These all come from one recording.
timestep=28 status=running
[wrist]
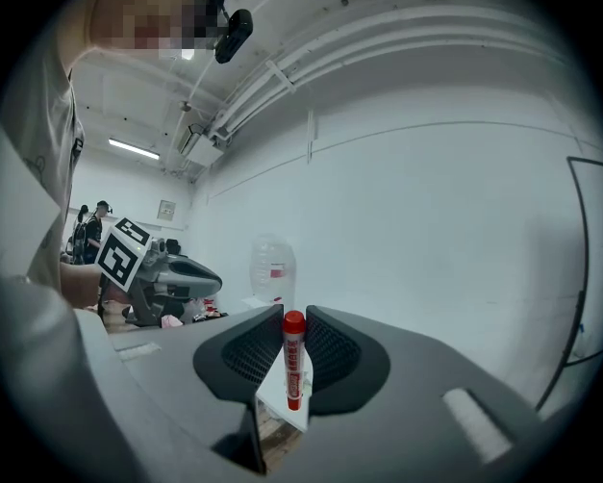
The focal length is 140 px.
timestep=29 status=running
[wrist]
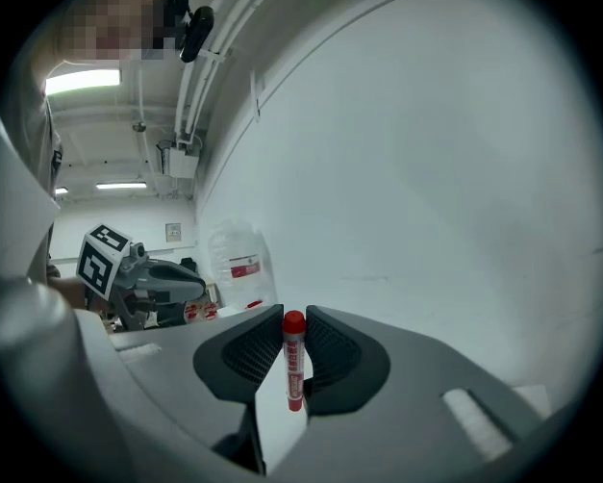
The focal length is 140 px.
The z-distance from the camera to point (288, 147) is fifty-nine centimetres.
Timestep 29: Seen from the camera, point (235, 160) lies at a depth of one hundred eight centimetres.
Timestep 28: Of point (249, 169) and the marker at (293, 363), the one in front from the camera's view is the marker at (293, 363).
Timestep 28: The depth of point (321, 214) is one hundred three centimetres.
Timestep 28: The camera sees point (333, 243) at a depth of ninety-five centimetres.
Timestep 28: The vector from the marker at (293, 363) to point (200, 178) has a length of four hundred sixty-one centimetres.
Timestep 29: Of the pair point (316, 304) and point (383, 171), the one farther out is point (316, 304).
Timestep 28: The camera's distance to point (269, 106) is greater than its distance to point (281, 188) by forty-six centimetres.
